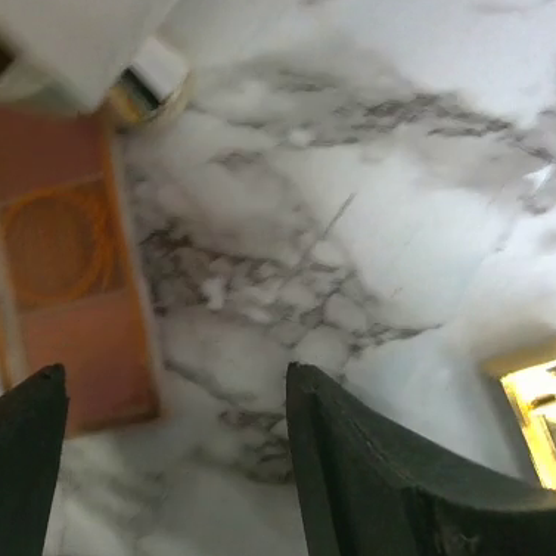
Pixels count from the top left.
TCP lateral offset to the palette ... Left: 1.3 inches.
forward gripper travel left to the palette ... 1.2 inches.
